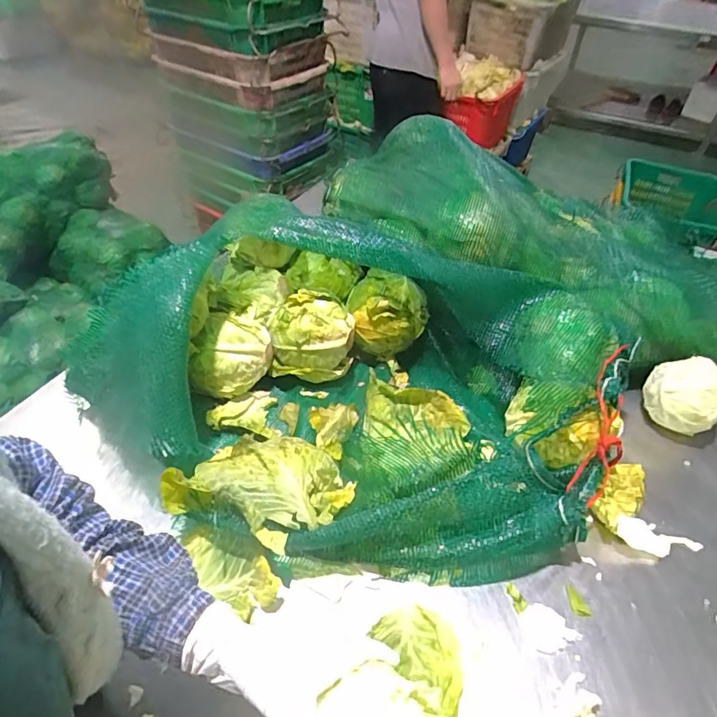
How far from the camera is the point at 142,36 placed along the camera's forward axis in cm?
200.6

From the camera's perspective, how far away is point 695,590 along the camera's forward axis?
57.7cm

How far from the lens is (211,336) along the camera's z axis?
27.63 inches

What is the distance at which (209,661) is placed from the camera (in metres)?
0.363

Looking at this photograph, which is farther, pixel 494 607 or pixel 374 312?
pixel 374 312

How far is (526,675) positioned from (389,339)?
0.472 m

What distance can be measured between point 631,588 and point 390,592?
28.8cm

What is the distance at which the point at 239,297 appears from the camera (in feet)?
2.520

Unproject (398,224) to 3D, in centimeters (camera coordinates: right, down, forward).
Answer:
(6.8, -22.8, 82.3)

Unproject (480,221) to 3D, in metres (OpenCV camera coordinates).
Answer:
(0.185, -0.208, 0.734)

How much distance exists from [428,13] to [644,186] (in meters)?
1.236

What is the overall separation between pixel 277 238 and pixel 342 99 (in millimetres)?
2264

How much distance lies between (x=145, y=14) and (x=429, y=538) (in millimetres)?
2218

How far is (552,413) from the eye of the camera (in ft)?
1.929

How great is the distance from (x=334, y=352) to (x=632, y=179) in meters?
2.031

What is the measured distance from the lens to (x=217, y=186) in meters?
2.216

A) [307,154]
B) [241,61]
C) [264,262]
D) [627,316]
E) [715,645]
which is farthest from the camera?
[307,154]

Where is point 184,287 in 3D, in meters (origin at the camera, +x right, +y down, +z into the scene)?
(-0.211, -0.086, 0.589)

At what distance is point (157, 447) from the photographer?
0.560m

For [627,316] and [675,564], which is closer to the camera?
[675,564]

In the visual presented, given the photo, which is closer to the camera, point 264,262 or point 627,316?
point 627,316

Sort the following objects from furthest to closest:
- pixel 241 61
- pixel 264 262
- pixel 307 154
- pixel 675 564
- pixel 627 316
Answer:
1. pixel 307 154
2. pixel 241 61
3. pixel 264 262
4. pixel 627 316
5. pixel 675 564

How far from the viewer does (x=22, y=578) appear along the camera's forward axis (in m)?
0.231
